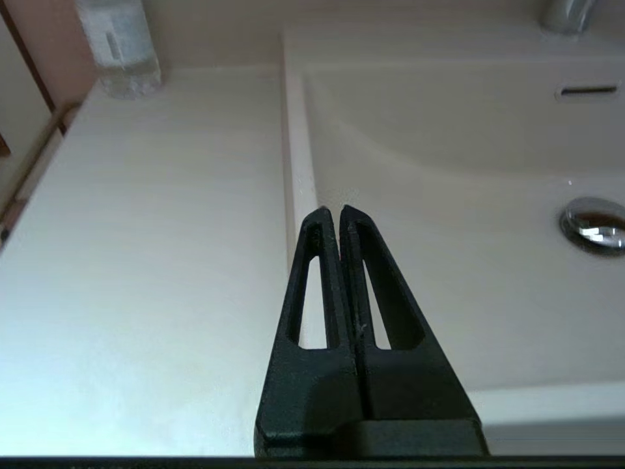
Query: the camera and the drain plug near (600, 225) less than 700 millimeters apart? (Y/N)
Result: Y
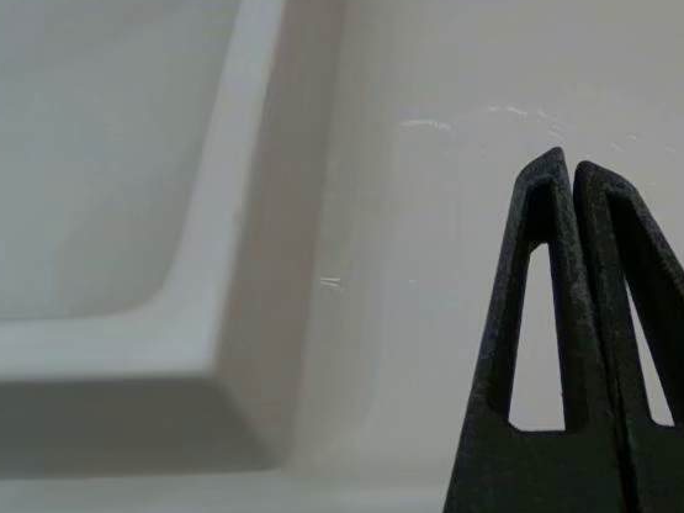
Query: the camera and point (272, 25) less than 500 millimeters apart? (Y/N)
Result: Y
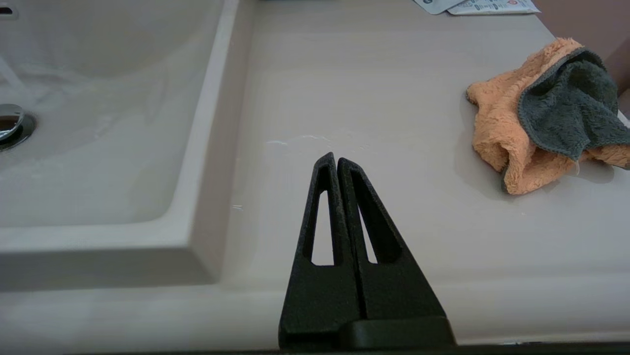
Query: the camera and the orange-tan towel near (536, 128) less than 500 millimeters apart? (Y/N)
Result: Y
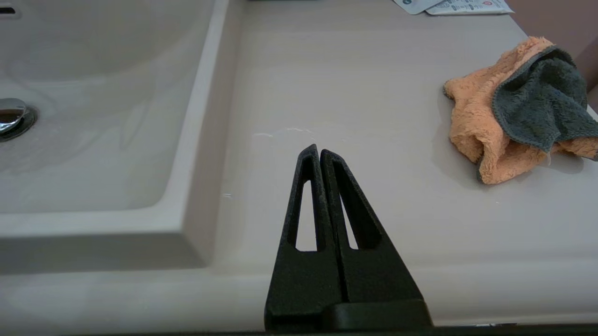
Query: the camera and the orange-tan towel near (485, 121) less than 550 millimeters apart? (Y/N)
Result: Y
